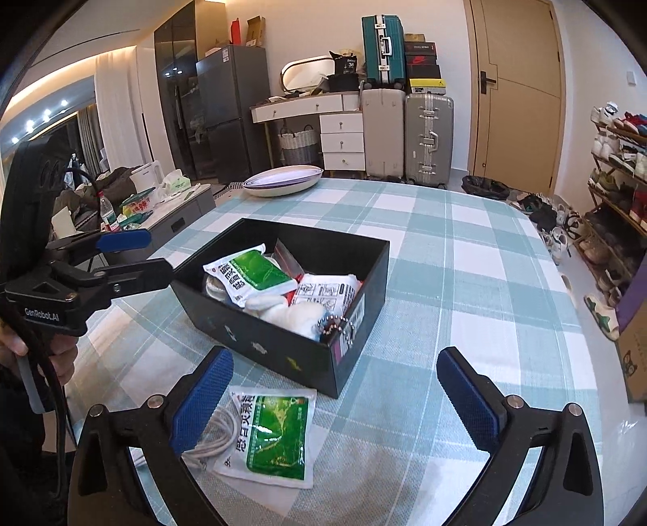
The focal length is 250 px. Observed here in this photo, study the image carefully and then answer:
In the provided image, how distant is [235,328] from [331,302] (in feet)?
0.258

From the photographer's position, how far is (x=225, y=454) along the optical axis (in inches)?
5.44

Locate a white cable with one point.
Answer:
[216, 439]

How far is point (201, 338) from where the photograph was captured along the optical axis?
0.761 ft

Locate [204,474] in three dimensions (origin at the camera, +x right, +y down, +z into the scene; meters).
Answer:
(-0.099, 0.147, 0.125)

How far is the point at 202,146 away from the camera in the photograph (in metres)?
2.161

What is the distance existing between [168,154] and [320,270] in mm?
3359

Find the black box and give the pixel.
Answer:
(263, 344)

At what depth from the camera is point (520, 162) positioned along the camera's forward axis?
159.1 centimetres

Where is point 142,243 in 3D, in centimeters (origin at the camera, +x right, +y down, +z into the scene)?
(-18.8, -3.6, 18.6)

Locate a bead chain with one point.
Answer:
(336, 324)

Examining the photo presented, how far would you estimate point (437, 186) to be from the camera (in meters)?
1.647

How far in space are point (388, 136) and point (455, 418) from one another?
1.832 meters

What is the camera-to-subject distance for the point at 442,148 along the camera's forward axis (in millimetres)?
1447

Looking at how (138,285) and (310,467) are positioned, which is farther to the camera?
(310,467)

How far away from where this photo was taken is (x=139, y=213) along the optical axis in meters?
0.911

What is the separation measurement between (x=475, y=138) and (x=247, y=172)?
84.01 inches

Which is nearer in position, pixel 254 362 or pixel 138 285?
pixel 138 285

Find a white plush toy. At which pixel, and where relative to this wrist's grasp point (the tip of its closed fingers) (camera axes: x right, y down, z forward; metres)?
[291,312], offset (-0.031, -0.015, 0.036)

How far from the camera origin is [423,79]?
1.245 metres

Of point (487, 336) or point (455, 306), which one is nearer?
point (487, 336)
